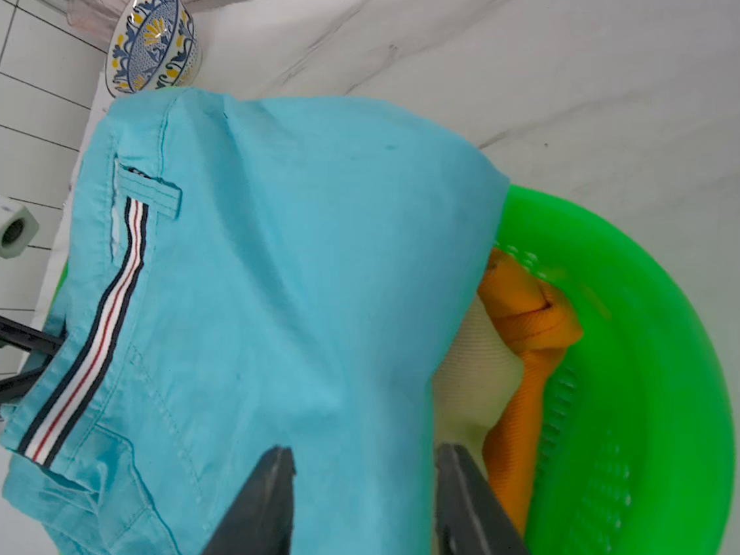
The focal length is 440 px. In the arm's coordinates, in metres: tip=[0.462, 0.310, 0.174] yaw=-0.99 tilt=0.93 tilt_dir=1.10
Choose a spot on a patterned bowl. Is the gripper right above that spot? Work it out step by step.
Patterned bowl: at (169, 59)
Spot straight below the gripper: (543, 416)
Gap right in the picture ≈ -0.300 m
Gap up in the picture ≈ 0.279 m
Picture right, in the arm's axes = (cos(yaw), sin(yaw)) = (cos(-0.99), sin(-0.99)) = (0.549, -0.836)
Picture up, in the arm's axes = (-sin(yaw), cos(yaw)) = (0.836, 0.549)
Move = gap right × picture right + gap up × picture up = -0.300 × (0.549, -0.836) + 0.279 × (0.836, 0.549) = (0.069, 0.404) m
Target = tip + move = (0.462, 0.310) + (0.069, 0.404) = (0.531, 0.714) m
Length of the move = √(0.069² + 0.404²) = 0.410 m
Lined up (within 0.02 m)? 0.410 ≥ 0.02, so no
